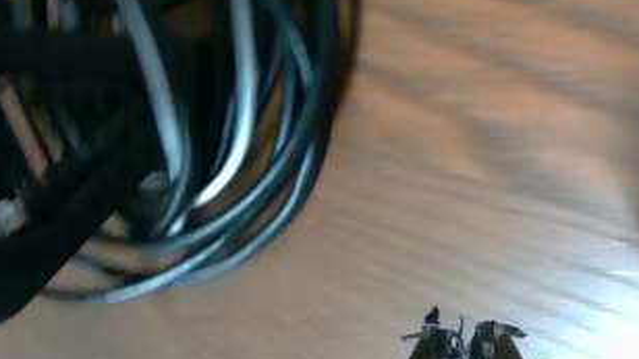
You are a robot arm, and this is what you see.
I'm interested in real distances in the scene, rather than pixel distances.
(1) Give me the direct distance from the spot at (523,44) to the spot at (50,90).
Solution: 10.4 centimeters
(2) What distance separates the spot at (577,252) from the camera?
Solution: 12.6 centimeters
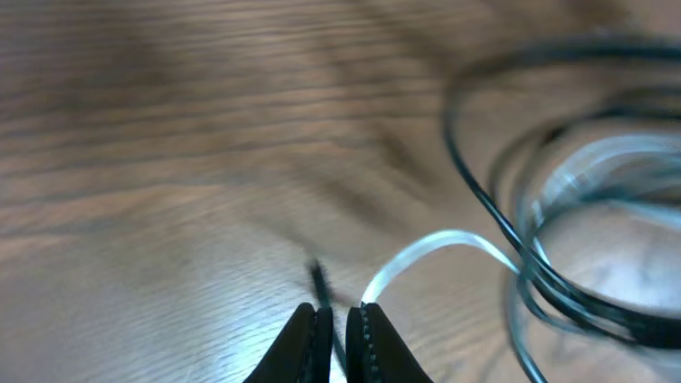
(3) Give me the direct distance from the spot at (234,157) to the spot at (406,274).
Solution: 14.8 centimeters
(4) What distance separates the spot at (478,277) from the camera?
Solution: 29.4 centimeters
